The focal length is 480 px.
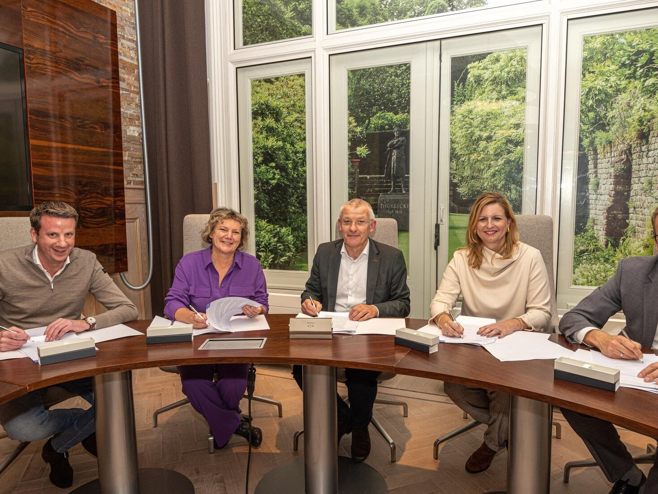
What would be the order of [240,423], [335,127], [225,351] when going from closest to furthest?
[225,351] < [240,423] < [335,127]

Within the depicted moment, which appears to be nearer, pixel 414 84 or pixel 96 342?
pixel 96 342

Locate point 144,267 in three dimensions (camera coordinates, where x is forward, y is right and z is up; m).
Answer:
(3.98, -1.48, -0.16)

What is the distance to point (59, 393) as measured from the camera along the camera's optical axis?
200 cm

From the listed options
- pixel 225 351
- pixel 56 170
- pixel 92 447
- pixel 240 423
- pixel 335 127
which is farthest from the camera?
pixel 335 127

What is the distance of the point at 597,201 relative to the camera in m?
2.83

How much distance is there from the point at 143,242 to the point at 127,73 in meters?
1.31

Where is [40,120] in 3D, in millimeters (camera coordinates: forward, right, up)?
(2873, -1655, 730)

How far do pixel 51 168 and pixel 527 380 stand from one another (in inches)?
113

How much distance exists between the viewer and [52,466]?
211 centimetres

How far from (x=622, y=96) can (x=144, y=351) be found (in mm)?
2863

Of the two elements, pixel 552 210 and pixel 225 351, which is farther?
pixel 552 210

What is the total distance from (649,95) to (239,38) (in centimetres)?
291

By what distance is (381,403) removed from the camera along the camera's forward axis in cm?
257

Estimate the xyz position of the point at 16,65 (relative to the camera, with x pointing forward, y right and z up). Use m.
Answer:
(2.73, -1.69, 0.99)

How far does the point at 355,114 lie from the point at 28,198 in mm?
2127

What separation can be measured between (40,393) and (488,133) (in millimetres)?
2779

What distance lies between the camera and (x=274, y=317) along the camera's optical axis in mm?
2073

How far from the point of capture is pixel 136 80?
3.87 meters

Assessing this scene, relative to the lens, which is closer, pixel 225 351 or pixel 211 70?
pixel 225 351

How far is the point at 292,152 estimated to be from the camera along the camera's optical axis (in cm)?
375

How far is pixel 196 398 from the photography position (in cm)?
219

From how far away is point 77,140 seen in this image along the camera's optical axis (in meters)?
3.10
